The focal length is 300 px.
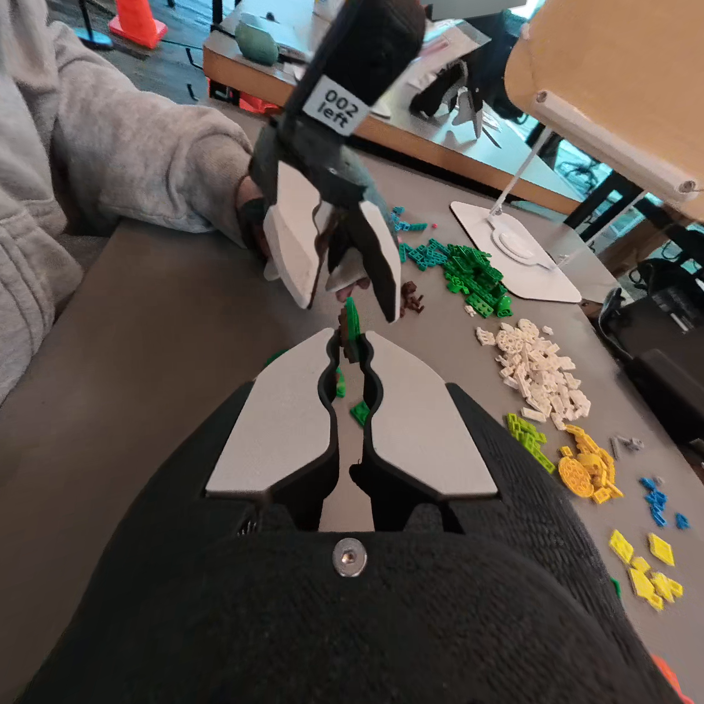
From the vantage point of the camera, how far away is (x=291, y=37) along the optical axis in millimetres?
520

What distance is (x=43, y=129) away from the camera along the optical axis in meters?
0.21

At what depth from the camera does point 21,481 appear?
142 mm

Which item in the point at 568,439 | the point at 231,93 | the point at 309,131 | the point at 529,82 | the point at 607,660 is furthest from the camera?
the point at 231,93

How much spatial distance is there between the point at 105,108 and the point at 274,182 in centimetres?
18.2

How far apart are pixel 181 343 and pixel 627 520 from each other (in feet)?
1.26

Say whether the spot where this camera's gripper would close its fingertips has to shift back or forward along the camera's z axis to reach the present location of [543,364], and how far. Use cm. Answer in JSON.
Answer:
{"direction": "forward", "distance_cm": 17.3}

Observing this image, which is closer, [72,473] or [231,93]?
[72,473]

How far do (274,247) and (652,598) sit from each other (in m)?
0.35

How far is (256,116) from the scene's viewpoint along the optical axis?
1.486 ft

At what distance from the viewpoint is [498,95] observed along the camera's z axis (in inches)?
82.27

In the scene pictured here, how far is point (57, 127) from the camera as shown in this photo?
22.2 centimetres

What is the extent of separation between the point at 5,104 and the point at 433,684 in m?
0.26

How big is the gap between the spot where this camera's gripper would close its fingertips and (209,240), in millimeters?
208

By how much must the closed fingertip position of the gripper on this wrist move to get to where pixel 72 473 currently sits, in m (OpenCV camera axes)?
(-0.142, 0.070, 0.005)

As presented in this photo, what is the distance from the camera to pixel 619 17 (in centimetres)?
32.0

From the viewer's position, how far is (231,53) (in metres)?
0.43

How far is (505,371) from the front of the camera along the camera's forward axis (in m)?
0.30

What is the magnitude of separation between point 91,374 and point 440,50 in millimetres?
684

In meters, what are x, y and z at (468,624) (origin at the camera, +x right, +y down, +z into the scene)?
(0.017, 0.039, 0.043)

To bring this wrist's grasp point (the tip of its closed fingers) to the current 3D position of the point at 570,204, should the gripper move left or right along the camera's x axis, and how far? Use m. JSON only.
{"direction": "right", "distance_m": 0.470}

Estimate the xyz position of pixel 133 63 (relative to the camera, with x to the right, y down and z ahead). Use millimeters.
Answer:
(-1448, -1915, 1959)

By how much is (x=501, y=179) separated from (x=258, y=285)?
560 millimetres

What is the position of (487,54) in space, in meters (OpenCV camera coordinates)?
(0.704, -1.545, 1.532)

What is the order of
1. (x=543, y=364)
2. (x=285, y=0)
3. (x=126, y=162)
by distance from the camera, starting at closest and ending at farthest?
(x=126, y=162), (x=543, y=364), (x=285, y=0)

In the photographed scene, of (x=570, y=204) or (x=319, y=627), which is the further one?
(x=570, y=204)

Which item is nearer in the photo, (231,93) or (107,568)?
(107,568)
